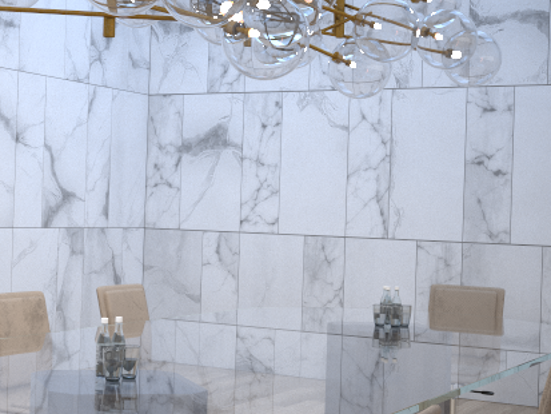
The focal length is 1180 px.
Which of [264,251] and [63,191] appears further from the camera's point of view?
[264,251]

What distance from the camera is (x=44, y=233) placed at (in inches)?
379

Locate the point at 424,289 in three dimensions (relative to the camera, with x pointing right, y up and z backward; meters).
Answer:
(1.21, -0.67, -9.89)

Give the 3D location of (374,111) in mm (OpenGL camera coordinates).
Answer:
(818, 802, -10099)

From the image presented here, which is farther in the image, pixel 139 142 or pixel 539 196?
pixel 139 142

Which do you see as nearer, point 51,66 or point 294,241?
point 51,66

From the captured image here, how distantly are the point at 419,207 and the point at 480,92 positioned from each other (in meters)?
1.05

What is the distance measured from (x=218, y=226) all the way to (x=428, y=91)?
224 cm

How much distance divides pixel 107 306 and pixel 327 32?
1952mm

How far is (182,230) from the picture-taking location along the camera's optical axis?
1087cm

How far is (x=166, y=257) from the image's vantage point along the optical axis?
35.9 feet

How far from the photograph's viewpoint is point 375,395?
4.12 metres

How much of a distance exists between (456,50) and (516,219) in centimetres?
427

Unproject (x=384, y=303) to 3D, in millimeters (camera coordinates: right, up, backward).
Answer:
(606, -542, -6771)

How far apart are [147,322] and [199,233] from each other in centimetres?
452

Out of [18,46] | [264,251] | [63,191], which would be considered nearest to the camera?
[18,46]

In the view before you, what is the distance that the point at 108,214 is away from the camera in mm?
10481

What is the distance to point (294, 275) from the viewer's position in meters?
10.4

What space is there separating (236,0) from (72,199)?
21.7 ft

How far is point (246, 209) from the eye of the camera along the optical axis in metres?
10.6

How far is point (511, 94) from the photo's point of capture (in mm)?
9620

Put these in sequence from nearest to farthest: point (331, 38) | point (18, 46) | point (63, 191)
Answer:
point (331, 38)
point (18, 46)
point (63, 191)

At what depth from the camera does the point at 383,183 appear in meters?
10.1
